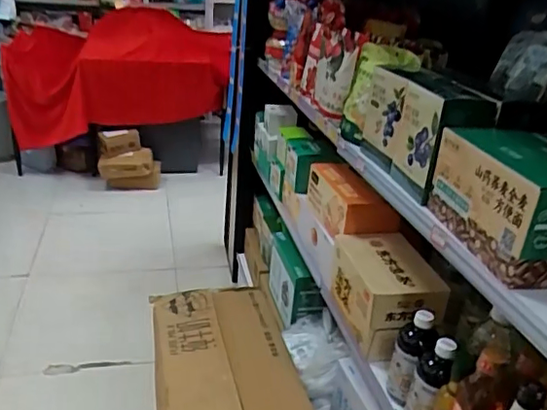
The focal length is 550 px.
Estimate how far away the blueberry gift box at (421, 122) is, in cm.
95.6
